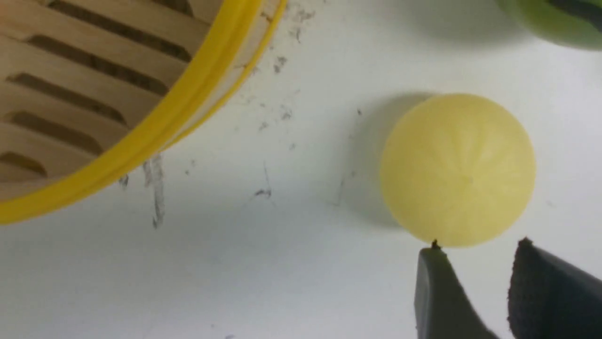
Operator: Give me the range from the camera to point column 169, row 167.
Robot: 0.183 metres
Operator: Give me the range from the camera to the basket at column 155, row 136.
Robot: 0.117 metres
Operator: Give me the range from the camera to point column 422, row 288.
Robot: 0.098 metres
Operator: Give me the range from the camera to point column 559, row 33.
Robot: 0.129 metres
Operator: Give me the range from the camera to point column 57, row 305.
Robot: 0.197 metres
